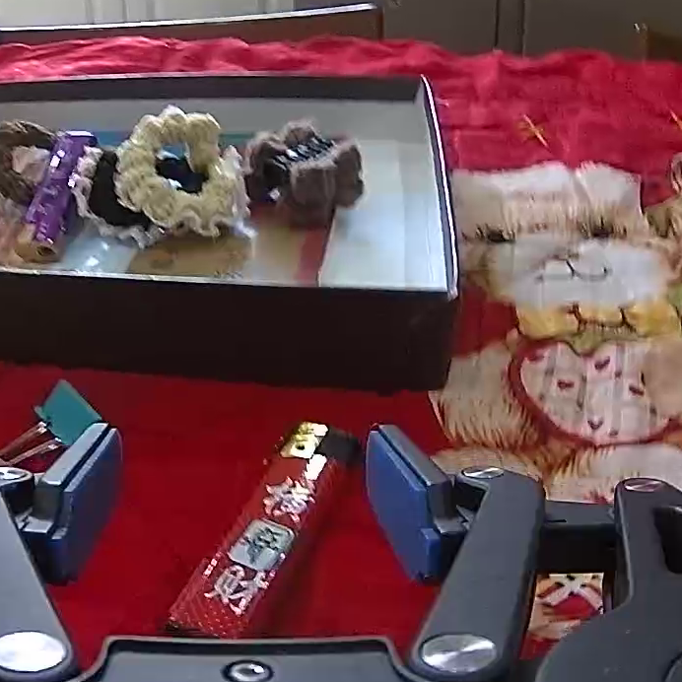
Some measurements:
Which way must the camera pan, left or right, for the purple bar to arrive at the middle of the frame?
left
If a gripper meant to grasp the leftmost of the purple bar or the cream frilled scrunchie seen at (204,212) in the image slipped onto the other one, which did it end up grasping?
the cream frilled scrunchie
